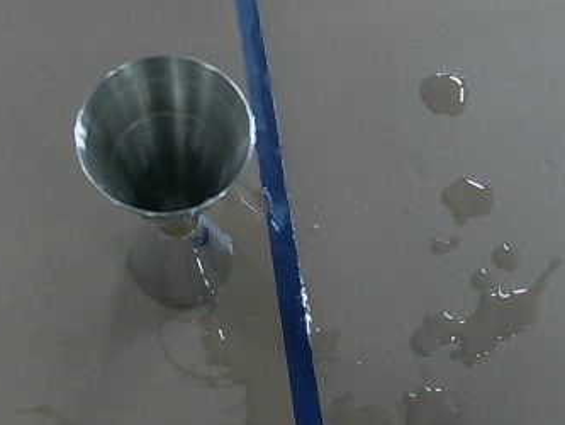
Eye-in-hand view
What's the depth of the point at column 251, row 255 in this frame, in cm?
32.0 centimeters
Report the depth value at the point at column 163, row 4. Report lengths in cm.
35.7 centimeters
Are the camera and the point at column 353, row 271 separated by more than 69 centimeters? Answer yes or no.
no
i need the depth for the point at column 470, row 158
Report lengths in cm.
34.4 centimeters
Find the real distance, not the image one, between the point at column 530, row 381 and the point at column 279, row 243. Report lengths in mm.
112 millimeters
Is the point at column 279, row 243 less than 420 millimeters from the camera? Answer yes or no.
yes
